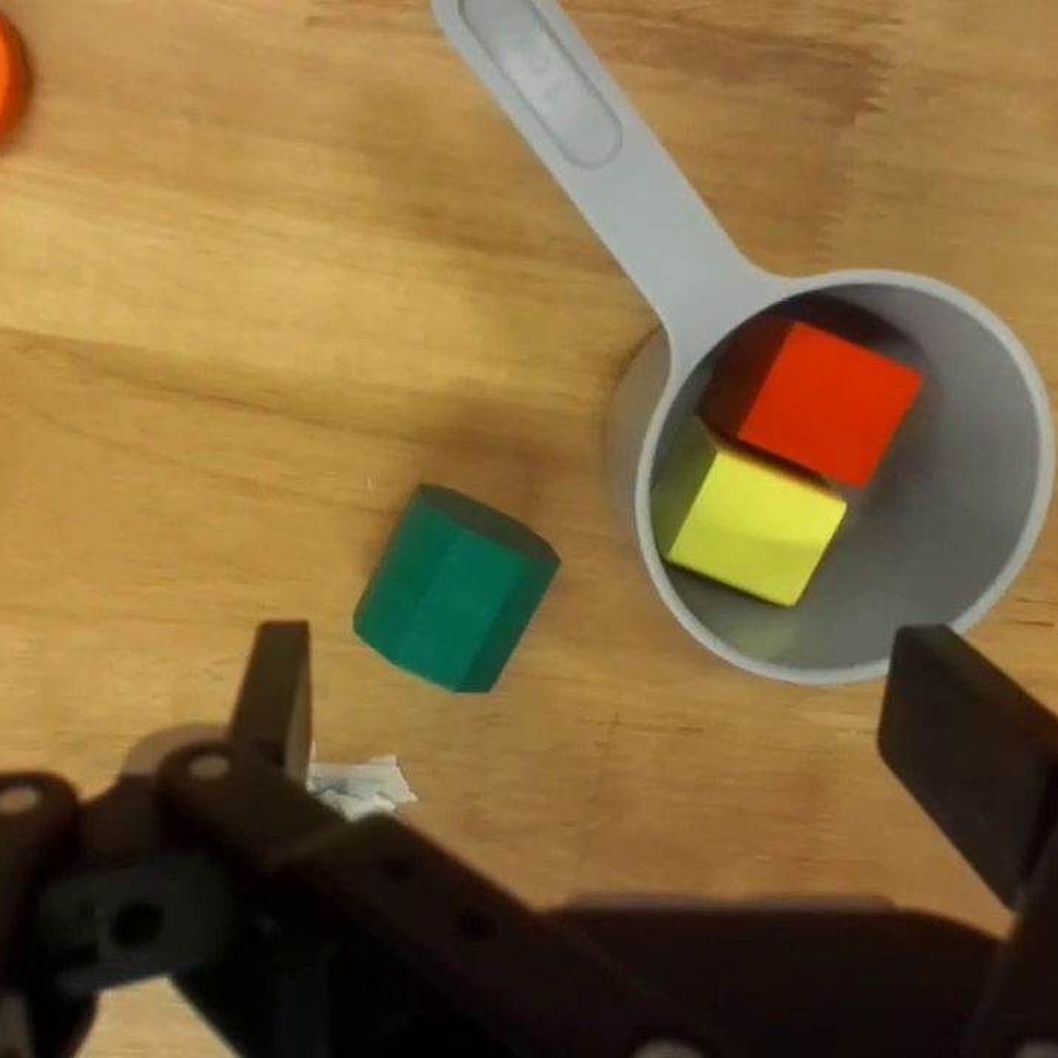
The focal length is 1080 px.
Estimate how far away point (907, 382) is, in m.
0.235
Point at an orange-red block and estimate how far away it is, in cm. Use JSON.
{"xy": [830, 406], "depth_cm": 23.5}
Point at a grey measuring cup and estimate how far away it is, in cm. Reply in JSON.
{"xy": [963, 487], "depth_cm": 24.1}
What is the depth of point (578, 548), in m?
0.280
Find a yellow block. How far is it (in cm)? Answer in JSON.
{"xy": [758, 522], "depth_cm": 24.6}
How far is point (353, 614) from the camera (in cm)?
28.3
